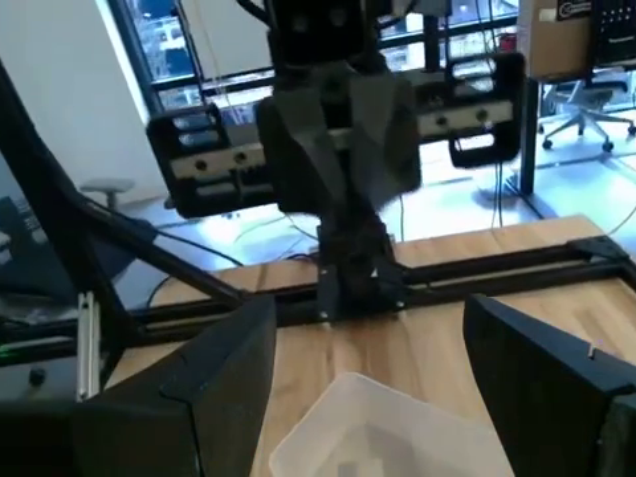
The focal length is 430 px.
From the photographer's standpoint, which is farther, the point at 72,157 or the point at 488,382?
the point at 72,157

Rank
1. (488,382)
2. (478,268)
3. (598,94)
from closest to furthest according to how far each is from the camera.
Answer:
(488,382) < (478,268) < (598,94)

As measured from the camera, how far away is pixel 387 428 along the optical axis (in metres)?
0.442

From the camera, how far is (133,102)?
129.03 inches

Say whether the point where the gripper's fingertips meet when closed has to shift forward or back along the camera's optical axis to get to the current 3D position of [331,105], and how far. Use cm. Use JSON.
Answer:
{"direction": "forward", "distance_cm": 9.9}

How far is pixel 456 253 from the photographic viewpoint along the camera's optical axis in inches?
27.62

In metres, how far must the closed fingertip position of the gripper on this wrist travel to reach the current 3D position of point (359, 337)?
0.491

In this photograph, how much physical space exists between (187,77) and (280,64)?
349.1cm

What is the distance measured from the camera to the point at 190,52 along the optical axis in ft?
9.603

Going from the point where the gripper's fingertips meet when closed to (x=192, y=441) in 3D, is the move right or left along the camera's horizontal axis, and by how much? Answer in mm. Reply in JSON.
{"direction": "left", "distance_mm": 32}

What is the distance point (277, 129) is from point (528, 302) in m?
0.509

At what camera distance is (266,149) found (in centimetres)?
20.1

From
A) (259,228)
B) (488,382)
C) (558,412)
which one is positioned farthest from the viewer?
(259,228)

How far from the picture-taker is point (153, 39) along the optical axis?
324.7 centimetres

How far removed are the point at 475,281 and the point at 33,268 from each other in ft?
5.618

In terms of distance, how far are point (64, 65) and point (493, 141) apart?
353.7 centimetres

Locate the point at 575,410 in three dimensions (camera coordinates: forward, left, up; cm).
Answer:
(6.3, -3.9, -2.6)

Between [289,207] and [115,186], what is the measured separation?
6.441ft

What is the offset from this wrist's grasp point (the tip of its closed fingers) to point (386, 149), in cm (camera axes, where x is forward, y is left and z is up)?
(8.8, -1.6, 6.0)

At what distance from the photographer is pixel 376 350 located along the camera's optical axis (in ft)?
1.821

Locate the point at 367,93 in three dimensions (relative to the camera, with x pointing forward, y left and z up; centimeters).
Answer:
(18.9, -2.2, 6.4)

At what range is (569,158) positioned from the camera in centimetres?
299.0

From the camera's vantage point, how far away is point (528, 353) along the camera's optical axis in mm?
75

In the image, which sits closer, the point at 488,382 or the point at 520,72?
the point at 488,382

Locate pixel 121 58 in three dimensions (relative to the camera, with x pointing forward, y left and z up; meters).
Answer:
(3.159, 1.427, 1.305)

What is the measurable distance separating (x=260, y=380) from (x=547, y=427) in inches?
2.12

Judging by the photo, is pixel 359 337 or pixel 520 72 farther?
pixel 359 337
